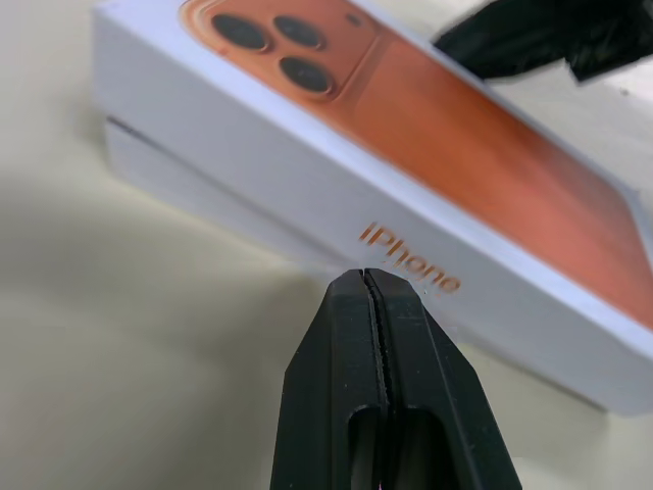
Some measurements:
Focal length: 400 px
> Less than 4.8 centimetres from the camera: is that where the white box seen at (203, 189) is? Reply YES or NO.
NO
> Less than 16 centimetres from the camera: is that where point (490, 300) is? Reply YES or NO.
YES
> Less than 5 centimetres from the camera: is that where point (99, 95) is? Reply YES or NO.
NO
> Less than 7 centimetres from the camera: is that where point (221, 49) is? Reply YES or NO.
NO
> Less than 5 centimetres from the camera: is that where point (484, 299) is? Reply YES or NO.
NO
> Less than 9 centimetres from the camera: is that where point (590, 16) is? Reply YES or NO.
NO
